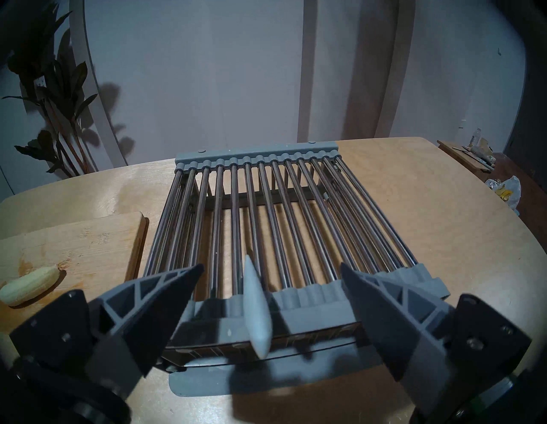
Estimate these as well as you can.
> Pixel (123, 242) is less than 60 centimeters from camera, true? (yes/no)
Yes
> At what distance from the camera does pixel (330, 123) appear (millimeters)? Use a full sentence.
The camera is separated from pixel (330, 123) by 1662 millimeters.
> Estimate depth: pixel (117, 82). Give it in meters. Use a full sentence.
Along the camera's viewing axis, pixel (117, 82) is 1.138 meters out.
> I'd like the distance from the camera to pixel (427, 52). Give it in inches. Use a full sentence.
Seen from the camera, pixel (427, 52) lies at a depth of 47.2 inches.
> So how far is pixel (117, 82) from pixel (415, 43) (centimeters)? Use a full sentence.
distance from pixel (117, 82) to pixel (415, 43) is roughly 203.0 centimeters
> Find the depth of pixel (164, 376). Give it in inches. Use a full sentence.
Pixel (164, 376) is at a depth of 6.2 inches.
